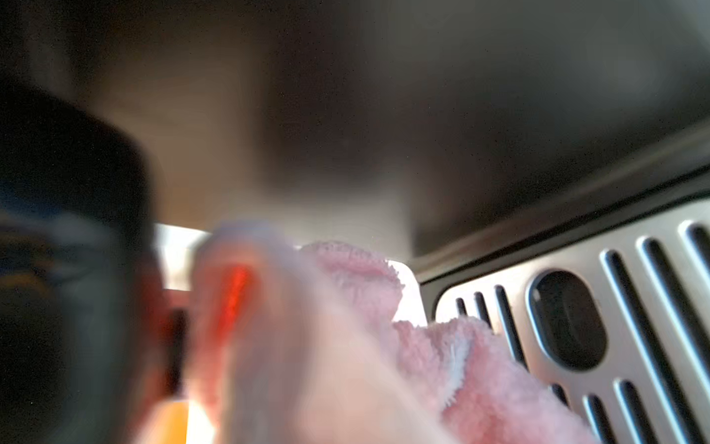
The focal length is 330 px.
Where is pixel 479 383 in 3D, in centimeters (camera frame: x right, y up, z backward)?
(3.0, -3.6, -8.4)

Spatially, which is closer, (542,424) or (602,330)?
(542,424)

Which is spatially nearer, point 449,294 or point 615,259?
point 615,259

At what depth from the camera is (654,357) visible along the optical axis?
0.295ft

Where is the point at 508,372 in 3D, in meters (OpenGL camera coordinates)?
(0.037, -0.034, -0.086)

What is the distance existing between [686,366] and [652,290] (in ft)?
0.055

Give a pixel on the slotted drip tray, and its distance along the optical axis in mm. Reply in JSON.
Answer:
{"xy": [644, 330], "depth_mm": 91}

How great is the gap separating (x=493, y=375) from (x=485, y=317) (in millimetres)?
47

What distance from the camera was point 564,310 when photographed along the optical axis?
0.108 metres

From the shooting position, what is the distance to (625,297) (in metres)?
0.094

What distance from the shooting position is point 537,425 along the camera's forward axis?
7.7 cm

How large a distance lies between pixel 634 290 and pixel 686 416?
0.028 metres

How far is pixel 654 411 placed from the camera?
89mm

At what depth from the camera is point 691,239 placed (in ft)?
0.275

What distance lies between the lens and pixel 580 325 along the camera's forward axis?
0.104 metres

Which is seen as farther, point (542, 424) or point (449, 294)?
point (449, 294)

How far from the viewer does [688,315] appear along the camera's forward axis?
8.5cm

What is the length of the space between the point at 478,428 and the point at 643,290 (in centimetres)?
5.5
